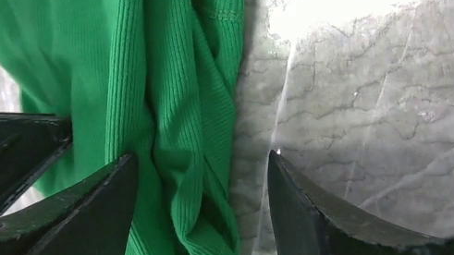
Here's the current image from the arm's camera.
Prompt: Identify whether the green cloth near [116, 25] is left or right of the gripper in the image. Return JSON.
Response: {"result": "left"}

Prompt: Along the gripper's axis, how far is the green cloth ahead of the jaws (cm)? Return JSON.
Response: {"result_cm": 2.8}

